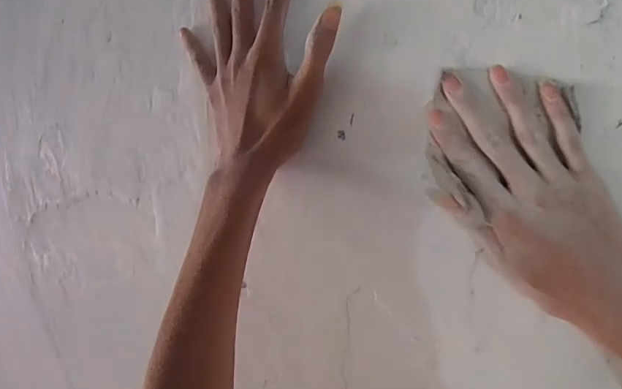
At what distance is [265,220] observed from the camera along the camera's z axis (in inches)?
15.12

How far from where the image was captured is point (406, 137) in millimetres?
311

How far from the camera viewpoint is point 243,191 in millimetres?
310

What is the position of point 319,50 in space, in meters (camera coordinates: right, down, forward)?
(0.000, -0.100, 0.308)

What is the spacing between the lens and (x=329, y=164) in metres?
0.34

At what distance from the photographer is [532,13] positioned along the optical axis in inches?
9.88

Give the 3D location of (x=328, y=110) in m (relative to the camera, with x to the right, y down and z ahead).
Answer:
(0.010, -0.062, 0.335)

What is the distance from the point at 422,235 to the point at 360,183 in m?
0.06

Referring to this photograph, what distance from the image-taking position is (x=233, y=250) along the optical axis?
295mm

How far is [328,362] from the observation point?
0.39 m

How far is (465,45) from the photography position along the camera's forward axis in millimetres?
277

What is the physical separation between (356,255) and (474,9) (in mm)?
201

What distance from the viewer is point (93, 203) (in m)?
0.51

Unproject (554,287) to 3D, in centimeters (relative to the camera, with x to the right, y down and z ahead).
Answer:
(14.5, 5.5, 23.9)

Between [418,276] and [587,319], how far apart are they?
0.14m
